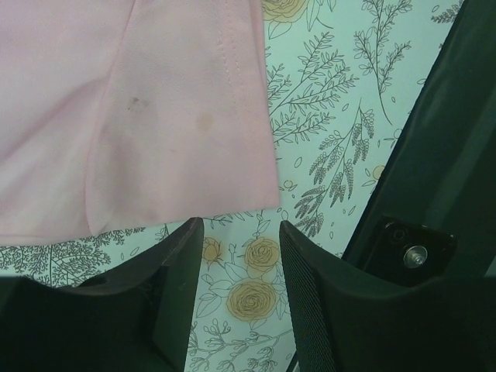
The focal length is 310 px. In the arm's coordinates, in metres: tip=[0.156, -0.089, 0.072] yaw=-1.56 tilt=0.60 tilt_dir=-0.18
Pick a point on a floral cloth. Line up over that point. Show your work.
Floral cloth: pixel (350, 62)
Spot straight below the gripper: (228, 189)
Gap right in the picture ≈ 0.078 m
Gap up in the picture ≈ 0.082 m
Picture right, in the arm's axes = (cos(yaw), sin(yaw)) = (cos(-1.56), sin(-1.56)) = (0.011, -1.000)
Picture up, in the arm's axes = (-sin(yaw), cos(yaw)) = (1.000, 0.011)
Move = gap right × picture right + gap up × picture up = 0.078 × (0.011, -1.000) + 0.082 × (1.000, 0.011) = (0.083, -0.077) m
Target = tip + move = (0.156, -0.089) + (0.083, -0.077) = (0.239, -0.166) m
Distance to move = √(0.083² + (-0.077)²) = 0.113 m
Lined up already (within 0.02 m)? 0.113 ≥ 0.02, so no
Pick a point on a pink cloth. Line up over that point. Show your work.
Pink cloth: pixel (135, 125)
Spot straight below the gripper: (228, 189)
Gap right in the picture ≈ -0.059 m
Gap up in the picture ≈ 0.044 m
Picture right, in the arm's axes = (cos(yaw), sin(yaw)) = (cos(-1.56), sin(-1.56)) = (0.011, -1.000)
Picture up, in the arm's axes = (-sin(yaw), cos(yaw)) = (1.000, 0.011)
Move = gap right × picture right + gap up × picture up = -0.059 × (0.011, -1.000) + 0.044 × (1.000, 0.011) = (0.043, 0.059) m
Target = tip + move = (0.156, -0.089) + (0.043, 0.059) = (0.199, -0.030) m
Distance to move = √(0.043² + 0.059²) = 0.073 m
Lined up already (within 0.02 m)? 0.073 ≥ 0.02, so no
